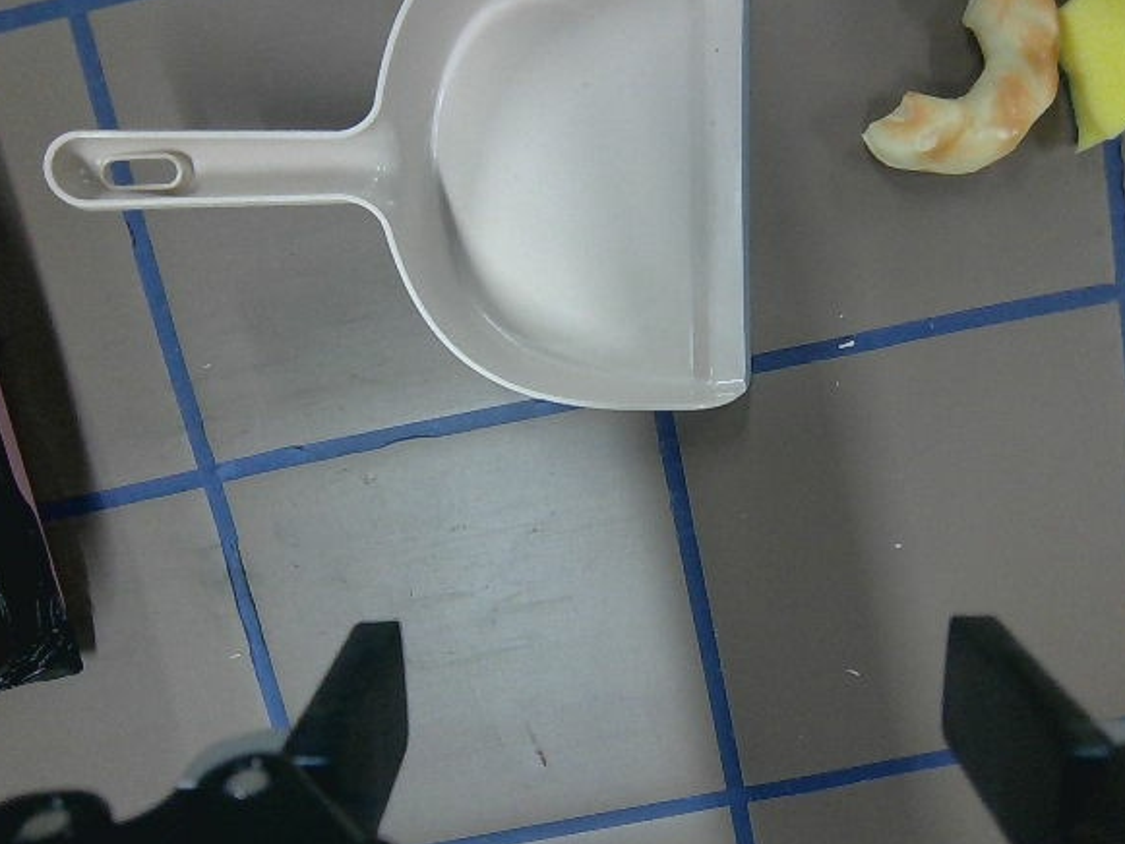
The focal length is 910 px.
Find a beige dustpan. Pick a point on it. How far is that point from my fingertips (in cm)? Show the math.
Where the fingertips would meet: at (675, 627), depth: about 15.9 cm
Beige dustpan: at (556, 179), depth: about 44.3 cm
Ahead = object depth - fingertip depth = 44.3 - 15.9 = 28.4 cm
Right of the fingertips: about -3.8 cm
Down from the fingertips: about -15.1 cm
Total distance = sqrt(ahead^2 + right^2 + down^2) = sqrt(28.4^2 + (-3.8)^2 + (-15.1)^2) = 32.4 cm
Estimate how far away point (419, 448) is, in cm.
47.1
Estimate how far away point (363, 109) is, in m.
0.443
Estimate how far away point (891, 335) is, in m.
0.458
